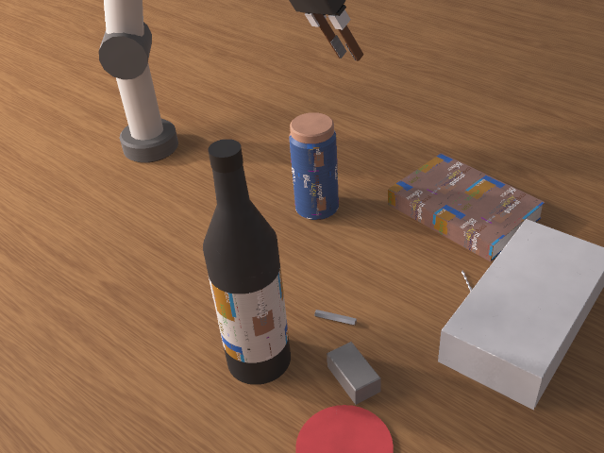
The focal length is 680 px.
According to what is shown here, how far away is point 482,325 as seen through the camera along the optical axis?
758 mm

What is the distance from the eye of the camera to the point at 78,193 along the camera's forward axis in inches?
42.97

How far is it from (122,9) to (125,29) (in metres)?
0.030

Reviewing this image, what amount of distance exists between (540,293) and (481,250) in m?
0.140

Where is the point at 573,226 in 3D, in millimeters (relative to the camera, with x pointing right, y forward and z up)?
(386, 957, -1)

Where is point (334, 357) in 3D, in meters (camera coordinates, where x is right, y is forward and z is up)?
(0.037, 0.775, -0.149)

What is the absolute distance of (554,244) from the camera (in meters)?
0.849

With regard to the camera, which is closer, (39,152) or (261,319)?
(261,319)

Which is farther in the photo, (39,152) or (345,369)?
(39,152)

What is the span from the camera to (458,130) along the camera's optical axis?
1163 mm

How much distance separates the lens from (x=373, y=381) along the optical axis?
2.449 feet

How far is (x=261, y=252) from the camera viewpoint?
67.0 cm

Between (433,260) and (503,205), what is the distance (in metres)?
0.136

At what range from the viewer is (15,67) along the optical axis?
4.748ft

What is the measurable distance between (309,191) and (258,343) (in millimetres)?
291

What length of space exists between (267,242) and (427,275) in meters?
0.308

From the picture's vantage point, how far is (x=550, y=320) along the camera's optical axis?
75.6 cm

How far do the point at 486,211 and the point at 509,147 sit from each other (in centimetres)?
21.6

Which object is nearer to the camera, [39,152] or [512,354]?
[512,354]

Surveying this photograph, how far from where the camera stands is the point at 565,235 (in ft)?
2.825

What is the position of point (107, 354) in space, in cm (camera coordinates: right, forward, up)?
(-23.7, 83.6, -15.6)
